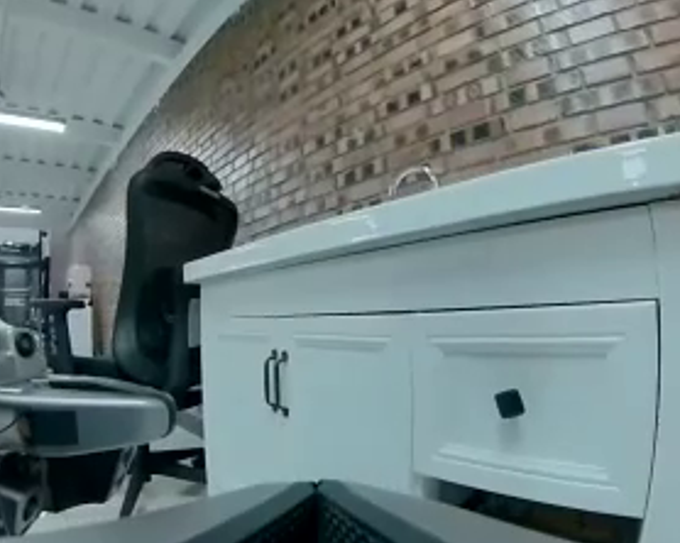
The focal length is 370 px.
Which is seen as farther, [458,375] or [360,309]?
[360,309]

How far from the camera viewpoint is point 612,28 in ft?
2.151

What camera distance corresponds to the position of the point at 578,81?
0.724 m

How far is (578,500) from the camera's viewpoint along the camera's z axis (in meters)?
0.316

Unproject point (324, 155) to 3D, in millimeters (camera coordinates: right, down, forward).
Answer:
(-55, -420, 1305)

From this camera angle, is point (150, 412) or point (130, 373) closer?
point (150, 412)

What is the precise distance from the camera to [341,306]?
582 millimetres

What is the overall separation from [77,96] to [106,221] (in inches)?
57.90

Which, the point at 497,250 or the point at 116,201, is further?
the point at 116,201

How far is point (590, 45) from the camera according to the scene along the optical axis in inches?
27.44

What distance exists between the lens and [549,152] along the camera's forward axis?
778 mm

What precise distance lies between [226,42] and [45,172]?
3799 millimetres

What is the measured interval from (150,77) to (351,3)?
2.648 metres

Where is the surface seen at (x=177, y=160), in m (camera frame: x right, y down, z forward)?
(-0.528, -0.373, 1.126)

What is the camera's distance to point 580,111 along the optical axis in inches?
28.49

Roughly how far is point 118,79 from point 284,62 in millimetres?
2539

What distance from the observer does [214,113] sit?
1994 mm

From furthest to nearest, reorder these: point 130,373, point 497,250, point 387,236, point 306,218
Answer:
point 306,218 > point 130,373 > point 387,236 > point 497,250

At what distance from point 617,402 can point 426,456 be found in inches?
9.76

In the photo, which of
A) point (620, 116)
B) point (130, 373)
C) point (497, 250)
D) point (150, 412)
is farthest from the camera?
point (130, 373)

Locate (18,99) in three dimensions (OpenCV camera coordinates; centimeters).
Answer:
(-327.7, -187.2, 287.6)

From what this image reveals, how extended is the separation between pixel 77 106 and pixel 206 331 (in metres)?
3.945

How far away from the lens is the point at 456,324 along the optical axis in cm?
44.0
